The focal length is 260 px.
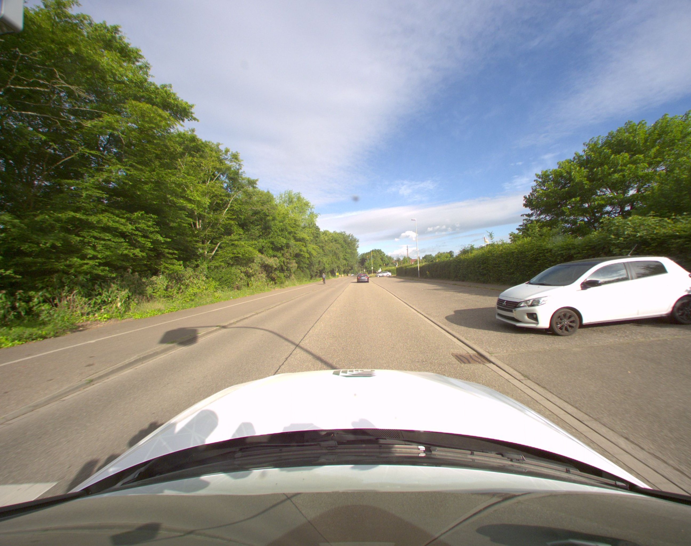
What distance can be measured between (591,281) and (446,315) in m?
3.87

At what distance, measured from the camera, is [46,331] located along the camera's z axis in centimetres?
717

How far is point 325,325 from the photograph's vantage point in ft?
24.2

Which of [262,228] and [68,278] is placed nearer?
[68,278]

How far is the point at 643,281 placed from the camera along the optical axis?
5.34 meters

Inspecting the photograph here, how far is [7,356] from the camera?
211 inches

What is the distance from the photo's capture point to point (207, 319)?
9311mm

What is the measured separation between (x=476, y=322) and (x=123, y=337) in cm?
944

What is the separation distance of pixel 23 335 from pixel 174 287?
8.12m

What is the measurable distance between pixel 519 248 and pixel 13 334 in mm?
19956

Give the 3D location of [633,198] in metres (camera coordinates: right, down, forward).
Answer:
(16.56, -4.23, 15.12)

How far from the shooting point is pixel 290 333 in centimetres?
677

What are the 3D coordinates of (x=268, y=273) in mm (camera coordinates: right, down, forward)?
(-9685, 263, 30515)

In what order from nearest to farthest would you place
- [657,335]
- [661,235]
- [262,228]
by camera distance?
[657,335] < [661,235] < [262,228]

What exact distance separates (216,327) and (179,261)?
865cm

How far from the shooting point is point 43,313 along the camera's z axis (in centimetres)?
899

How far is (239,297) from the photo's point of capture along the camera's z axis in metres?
18.6

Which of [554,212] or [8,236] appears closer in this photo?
[8,236]

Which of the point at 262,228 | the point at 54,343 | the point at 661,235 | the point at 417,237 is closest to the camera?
the point at 54,343

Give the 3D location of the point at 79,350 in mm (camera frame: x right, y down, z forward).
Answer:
(-5855, 1696, 5596)

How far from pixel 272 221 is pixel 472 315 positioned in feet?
93.7

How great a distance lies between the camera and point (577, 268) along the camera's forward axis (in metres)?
6.72

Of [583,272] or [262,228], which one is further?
[262,228]
